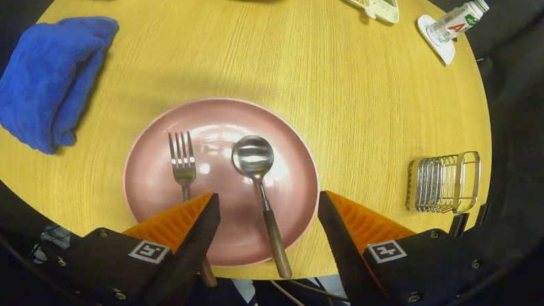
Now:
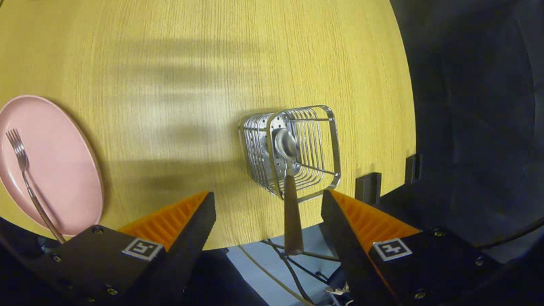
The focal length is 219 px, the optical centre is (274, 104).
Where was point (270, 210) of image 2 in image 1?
hidden
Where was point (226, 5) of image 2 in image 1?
[401, 70]
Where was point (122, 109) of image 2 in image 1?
[330, 142]
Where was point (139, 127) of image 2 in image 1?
[343, 161]
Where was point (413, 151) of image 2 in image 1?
[485, 201]
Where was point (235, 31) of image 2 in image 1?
[408, 93]
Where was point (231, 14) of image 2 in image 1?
[405, 79]
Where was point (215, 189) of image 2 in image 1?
hidden
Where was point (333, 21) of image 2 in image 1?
[455, 93]
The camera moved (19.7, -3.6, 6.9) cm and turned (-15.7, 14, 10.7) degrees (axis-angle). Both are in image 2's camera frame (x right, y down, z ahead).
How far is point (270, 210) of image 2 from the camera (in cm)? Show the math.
Match in image 1: hidden, so can't triangulate
Depth ≈ 28.9 cm
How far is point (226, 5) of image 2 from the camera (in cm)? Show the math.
Match in image 1: (401, 70)
Lens distortion: too large to triangulate
Depth ≈ 29.3 cm
